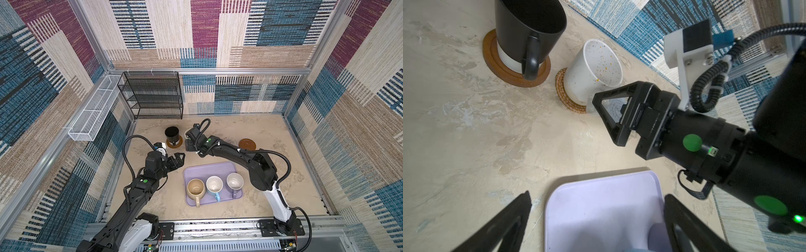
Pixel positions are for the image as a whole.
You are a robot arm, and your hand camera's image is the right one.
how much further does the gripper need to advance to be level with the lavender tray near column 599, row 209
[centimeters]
10.6 centimeters forward.
